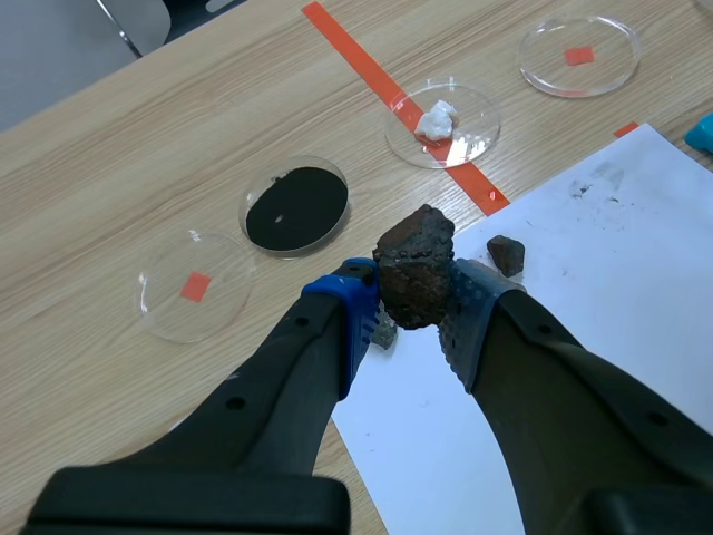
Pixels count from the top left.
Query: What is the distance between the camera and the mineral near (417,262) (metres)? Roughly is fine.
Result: In camera coordinates, the mineral near (417,262) has a depth of 0.12 metres.
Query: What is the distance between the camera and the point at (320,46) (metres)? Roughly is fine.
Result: In camera coordinates, the point at (320,46) has a depth of 0.42 metres.
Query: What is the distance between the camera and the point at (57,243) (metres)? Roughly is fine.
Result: In camera coordinates, the point at (57,243) has a depth of 0.37 metres.
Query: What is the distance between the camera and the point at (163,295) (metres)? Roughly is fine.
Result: In camera coordinates, the point at (163,295) has a depth of 0.32 metres.
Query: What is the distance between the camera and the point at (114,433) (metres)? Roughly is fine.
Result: In camera coordinates, the point at (114,433) has a depth of 0.29 metres.
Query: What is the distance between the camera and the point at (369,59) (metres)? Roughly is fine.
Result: In camera coordinates, the point at (369,59) has a depth of 0.39 metres.
